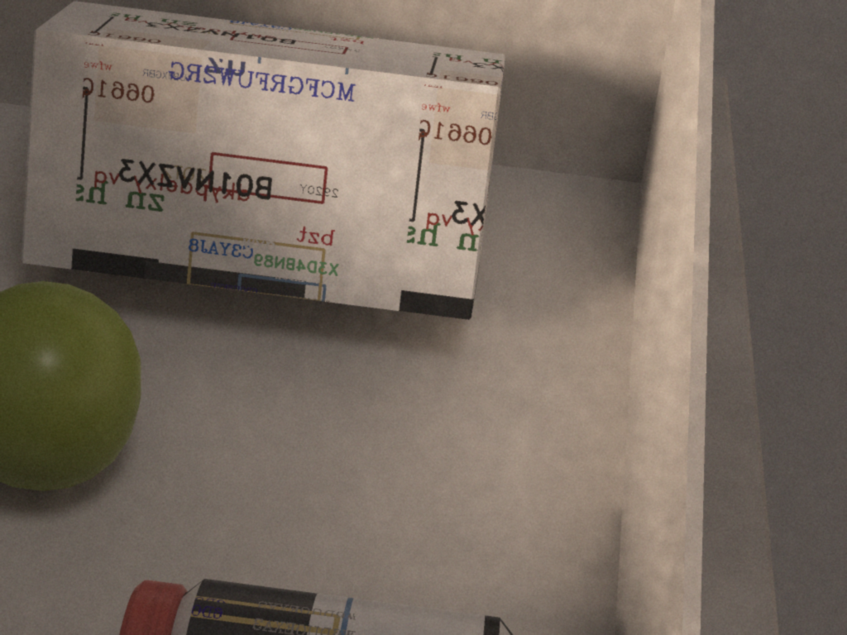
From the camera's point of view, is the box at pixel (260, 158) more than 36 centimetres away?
yes

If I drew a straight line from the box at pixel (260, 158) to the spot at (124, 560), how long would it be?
15.2 centimetres

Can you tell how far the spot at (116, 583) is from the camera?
72.9 centimetres

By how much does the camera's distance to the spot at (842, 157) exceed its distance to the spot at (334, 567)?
113.7 centimetres

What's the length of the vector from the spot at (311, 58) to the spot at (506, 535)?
18.3 centimetres

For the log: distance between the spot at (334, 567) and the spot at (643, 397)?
12.0 centimetres

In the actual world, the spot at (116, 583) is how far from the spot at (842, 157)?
126.0 centimetres

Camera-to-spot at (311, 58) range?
77.7 centimetres

